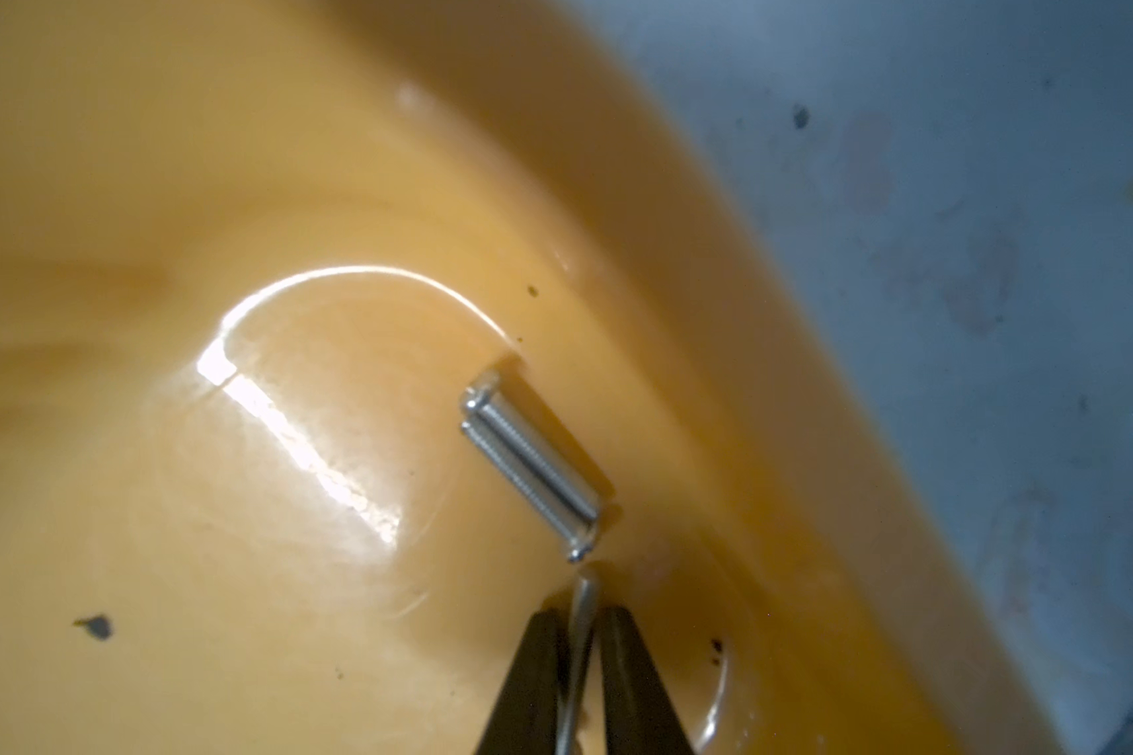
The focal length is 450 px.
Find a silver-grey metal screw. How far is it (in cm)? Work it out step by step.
Position in the image: (578, 530)
Edges: (483, 423), (588, 551)
Size in pixels = sqrt((588 - 483)^2 + (551 - 423)^2) = 166 px
True size: about 3.2 cm
Depth = focal length * true size / size in pixels = 450 * 3.2 / 166 = 8.7 cm
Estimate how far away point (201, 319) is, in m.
0.075
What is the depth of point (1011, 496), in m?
0.103
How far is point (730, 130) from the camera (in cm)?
8.1
